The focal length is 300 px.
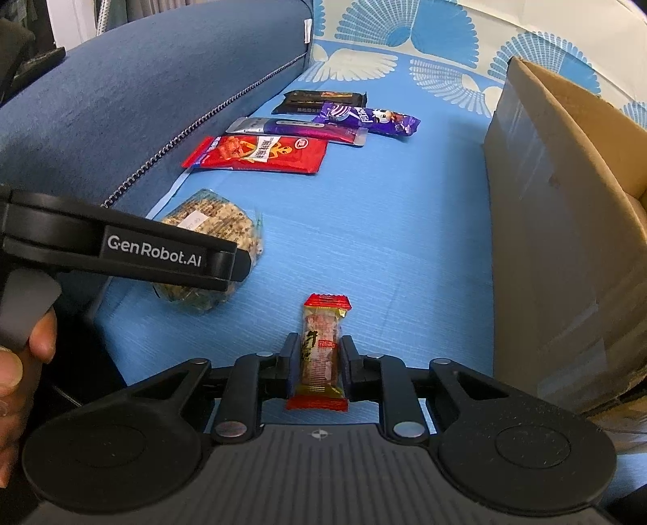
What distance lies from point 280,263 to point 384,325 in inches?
3.30

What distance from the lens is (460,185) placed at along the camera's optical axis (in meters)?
0.27

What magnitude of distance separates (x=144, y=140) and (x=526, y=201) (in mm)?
308

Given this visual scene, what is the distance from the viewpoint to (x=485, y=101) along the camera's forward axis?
1.358 ft

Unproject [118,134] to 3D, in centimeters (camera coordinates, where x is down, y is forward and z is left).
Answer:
(-11.0, 18.7, 16.5)

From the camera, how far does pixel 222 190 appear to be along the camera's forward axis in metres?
0.26

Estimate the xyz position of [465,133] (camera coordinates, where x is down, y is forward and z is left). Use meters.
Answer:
(-0.181, 0.338, -0.192)

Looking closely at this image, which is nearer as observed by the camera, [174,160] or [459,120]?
[174,160]

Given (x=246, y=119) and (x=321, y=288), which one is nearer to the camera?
(x=321, y=288)

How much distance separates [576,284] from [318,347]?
122 mm

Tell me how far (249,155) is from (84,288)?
0.20m

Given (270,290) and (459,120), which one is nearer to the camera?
(270,290)

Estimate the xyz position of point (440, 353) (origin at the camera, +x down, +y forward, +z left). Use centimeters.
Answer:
(5.3, 17.4, -7.5)

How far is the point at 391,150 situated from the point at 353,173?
64 mm

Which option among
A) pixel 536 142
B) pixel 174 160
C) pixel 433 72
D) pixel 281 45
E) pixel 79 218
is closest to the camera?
pixel 79 218

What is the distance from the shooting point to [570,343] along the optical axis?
0.09 metres

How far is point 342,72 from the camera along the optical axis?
0.46 m

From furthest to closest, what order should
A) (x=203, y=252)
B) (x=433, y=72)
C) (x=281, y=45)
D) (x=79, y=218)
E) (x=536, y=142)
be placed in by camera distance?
(x=433, y=72)
(x=281, y=45)
(x=536, y=142)
(x=203, y=252)
(x=79, y=218)

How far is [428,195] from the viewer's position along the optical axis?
260mm

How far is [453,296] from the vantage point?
198 mm

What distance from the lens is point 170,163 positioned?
26.1cm

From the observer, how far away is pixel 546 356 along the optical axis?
0.11 metres

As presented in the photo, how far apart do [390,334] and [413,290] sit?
0.124 ft
